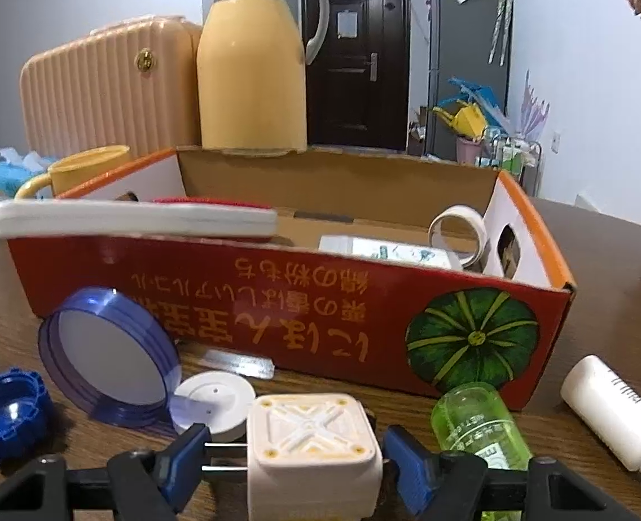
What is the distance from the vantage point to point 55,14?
2485 mm

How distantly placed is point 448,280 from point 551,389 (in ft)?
0.339

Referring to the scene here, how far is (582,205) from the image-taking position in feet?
4.112

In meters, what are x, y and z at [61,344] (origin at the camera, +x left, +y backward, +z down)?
(0.115, -0.159, 0.033)

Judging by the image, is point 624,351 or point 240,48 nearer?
point 624,351

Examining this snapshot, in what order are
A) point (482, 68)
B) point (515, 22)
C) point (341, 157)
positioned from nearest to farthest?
point (341, 157) < point (515, 22) < point (482, 68)

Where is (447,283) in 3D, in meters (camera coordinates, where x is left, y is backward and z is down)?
(-0.051, -0.162, 0.008)

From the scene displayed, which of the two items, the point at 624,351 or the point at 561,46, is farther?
the point at 561,46

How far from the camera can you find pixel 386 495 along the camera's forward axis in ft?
0.460

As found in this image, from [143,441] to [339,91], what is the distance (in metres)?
4.755

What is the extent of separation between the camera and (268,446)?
110 mm

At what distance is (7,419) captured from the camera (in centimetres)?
15.9

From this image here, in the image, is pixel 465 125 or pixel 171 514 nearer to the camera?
pixel 171 514

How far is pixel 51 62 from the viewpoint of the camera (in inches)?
18.99

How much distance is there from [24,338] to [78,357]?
4.53 inches

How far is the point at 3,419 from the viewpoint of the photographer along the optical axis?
0.519 feet

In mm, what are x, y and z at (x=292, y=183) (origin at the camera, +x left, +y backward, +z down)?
(27, -406, -76)

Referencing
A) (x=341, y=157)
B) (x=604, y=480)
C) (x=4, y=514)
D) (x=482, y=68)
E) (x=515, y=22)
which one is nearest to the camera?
(x=4, y=514)

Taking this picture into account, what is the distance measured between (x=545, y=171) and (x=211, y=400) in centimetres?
195.0

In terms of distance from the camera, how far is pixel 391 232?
0.383 meters

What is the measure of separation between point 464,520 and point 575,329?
24.5 centimetres

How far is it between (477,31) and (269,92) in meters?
2.697

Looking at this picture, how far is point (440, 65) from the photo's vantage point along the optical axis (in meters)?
2.636
